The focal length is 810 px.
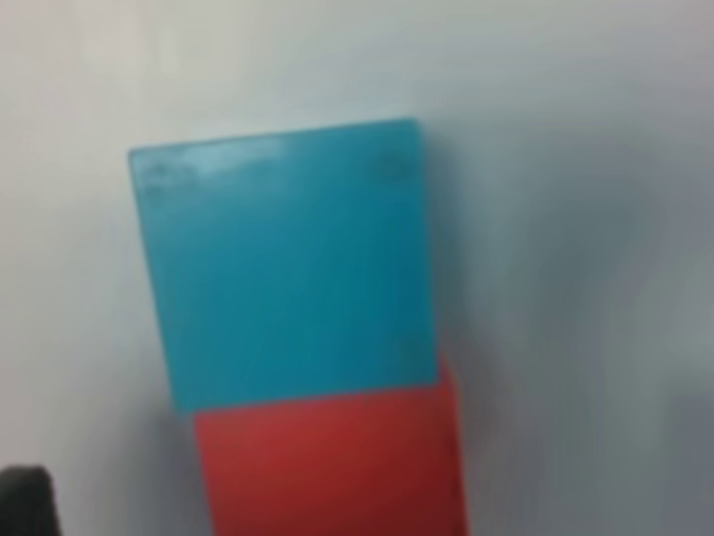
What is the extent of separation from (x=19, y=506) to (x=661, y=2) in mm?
127

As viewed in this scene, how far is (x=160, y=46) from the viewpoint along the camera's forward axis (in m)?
0.138

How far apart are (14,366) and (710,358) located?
0.428ft

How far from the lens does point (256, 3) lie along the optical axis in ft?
0.449

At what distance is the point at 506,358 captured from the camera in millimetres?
153

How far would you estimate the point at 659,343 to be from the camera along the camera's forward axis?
153mm

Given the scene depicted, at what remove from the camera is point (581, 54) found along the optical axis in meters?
0.141

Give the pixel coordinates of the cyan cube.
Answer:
[286, 263]

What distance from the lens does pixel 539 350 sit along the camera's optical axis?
15.3 cm

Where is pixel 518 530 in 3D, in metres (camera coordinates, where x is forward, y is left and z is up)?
(0.161, -0.032, -0.052)

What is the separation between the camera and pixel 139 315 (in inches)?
5.92

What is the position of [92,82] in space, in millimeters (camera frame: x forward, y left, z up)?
(140, 45, 31)

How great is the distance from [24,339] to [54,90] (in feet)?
0.150

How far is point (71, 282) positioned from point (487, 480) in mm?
87

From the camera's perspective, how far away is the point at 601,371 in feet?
0.506
